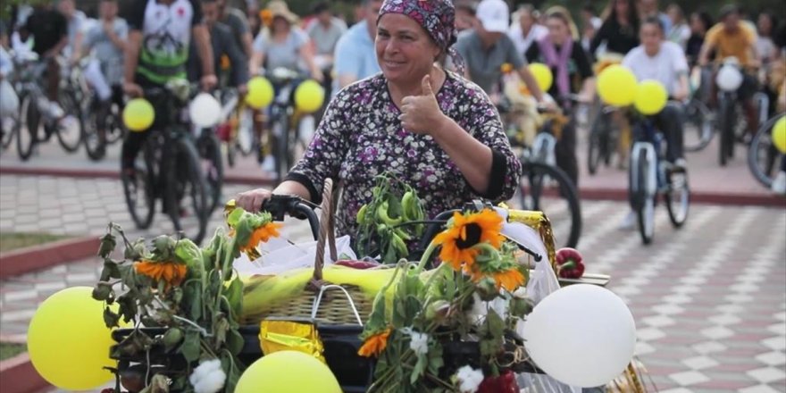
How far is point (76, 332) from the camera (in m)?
3.88
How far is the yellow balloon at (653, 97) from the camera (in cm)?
1198.4
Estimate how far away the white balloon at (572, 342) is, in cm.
359.2
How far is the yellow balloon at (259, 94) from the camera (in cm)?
1514.8
